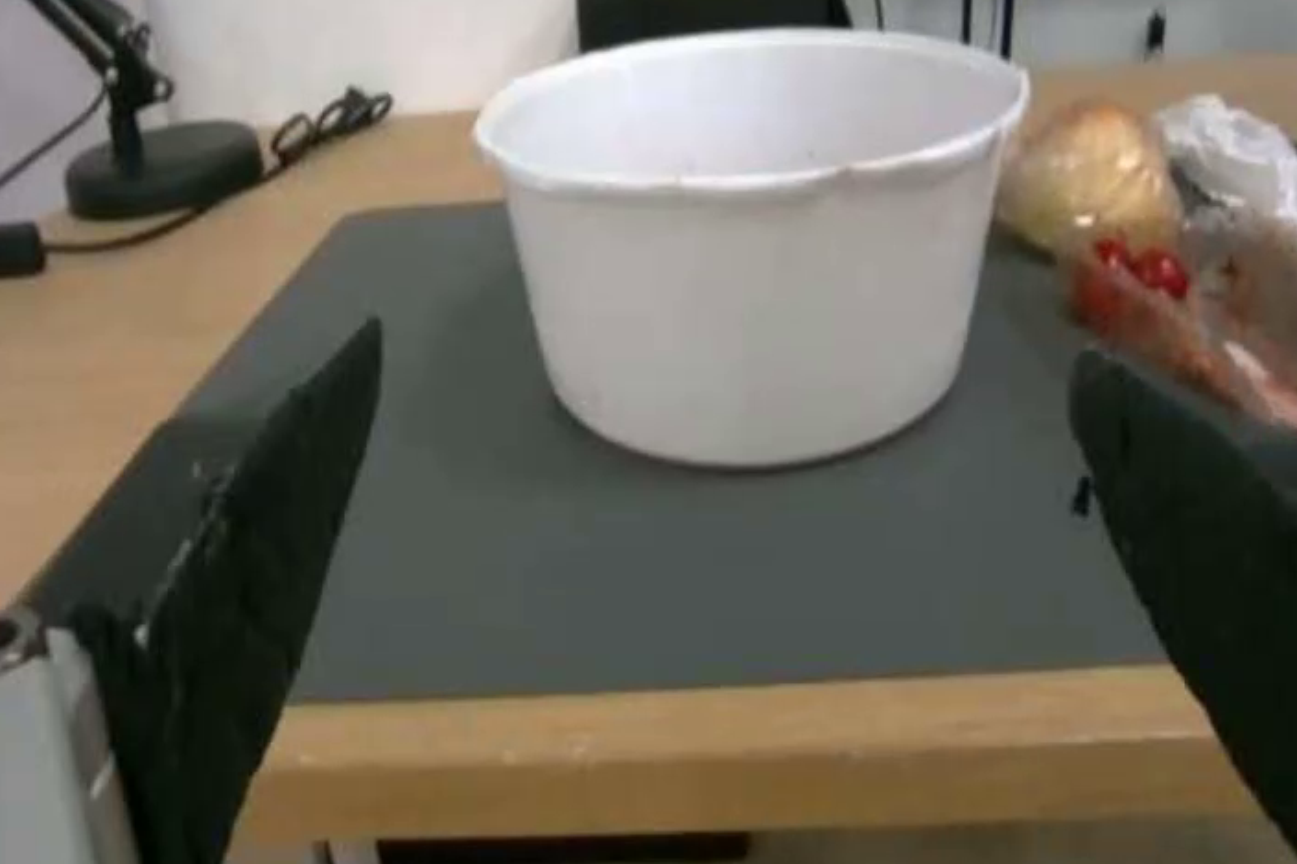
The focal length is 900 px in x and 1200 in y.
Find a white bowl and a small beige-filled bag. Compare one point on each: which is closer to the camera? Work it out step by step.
White bowl: at (756, 245), depth ≈ 31.5 cm
Small beige-filled bag: at (1084, 172), depth ≈ 47.0 cm
Compare the depths: 31.5 < 47.0
Answer: white bowl
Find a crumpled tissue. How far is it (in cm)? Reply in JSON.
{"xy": [1253, 161], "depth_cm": 53.2}
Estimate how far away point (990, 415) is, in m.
0.38
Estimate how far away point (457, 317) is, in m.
0.50
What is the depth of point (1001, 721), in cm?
25.9
